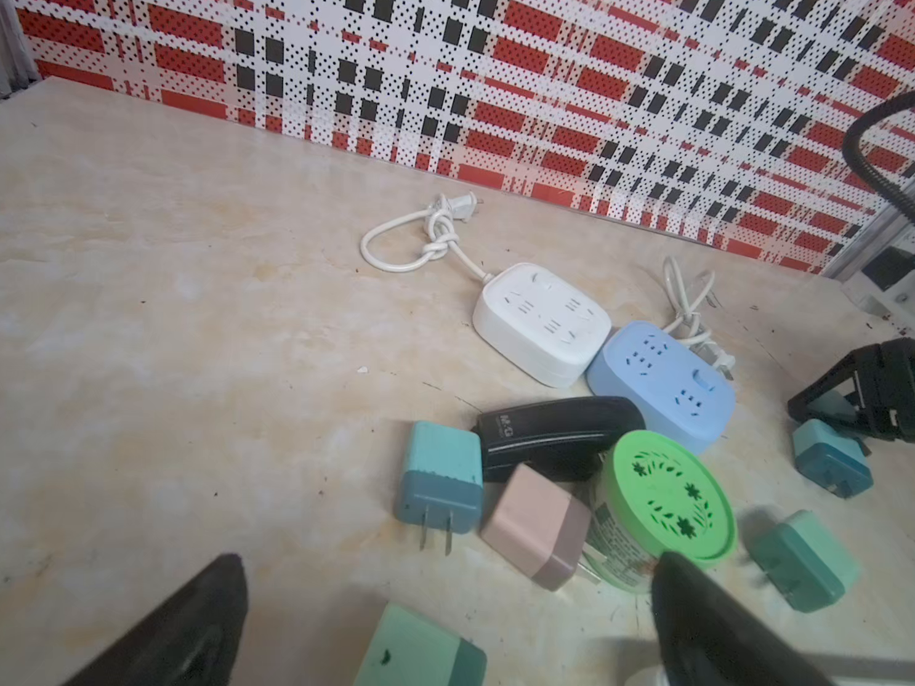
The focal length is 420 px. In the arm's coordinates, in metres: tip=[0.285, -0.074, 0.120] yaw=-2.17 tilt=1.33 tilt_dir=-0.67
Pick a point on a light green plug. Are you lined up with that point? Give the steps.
Light green plug: at (409, 670)
Where the gripper would land if lowered vertically: (379, 683)
Gap right in the image ~ 0.011 m
Gap up in the image ~ 0.004 m
Image right, in the arm's axes = (cos(yaw), sin(yaw)) = (cos(-2.17), sin(-2.17)) = (-0.564, -0.826)
Image up, in the arm's axes = (-sin(yaw), cos(yaw)) = (0.826, -0.564)
Move = gap right * image right + gap up * image up = 0.011 * (-0.564, -0.826) + 0.004 * (0.826, -0.564) = (-0.003, -0.011) m
Target = tip + move = (0.285, -0.074) + (-0.003, -0.011) = (0.282, -0.085) m
Distance to move = sqrt((-0.003)**2 + (-0.011)**2) = 0.011 m
Lined up (within 0.02 m)? 0.011 < 0.02, so yes
